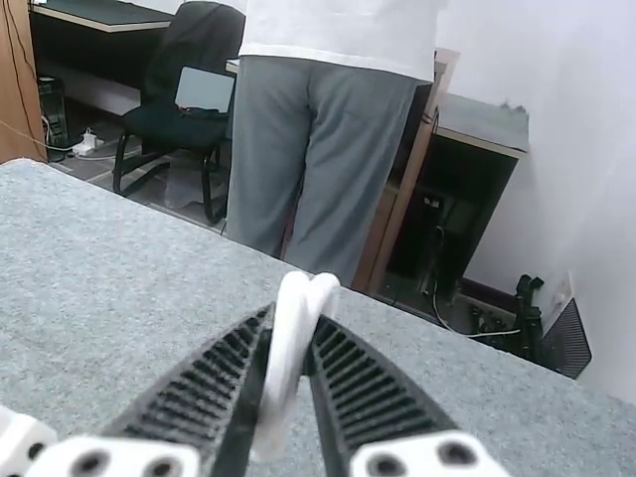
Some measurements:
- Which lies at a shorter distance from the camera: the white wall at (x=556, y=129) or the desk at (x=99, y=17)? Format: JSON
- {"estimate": "white wall"}
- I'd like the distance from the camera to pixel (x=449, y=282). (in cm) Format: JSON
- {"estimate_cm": 167.8}
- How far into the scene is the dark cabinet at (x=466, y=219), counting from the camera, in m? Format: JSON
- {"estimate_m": 1.560}
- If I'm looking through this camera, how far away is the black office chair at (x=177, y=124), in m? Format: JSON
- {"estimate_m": 1.754}
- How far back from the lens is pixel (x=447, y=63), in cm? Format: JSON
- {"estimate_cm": 110.7}
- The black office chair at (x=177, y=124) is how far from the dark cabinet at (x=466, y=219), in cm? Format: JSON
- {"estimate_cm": 113.8}
